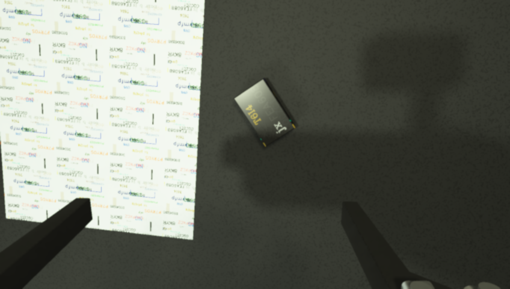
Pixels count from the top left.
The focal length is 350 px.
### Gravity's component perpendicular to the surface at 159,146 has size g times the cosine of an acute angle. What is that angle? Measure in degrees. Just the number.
0

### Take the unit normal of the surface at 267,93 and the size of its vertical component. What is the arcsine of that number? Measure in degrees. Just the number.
89

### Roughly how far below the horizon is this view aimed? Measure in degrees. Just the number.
78

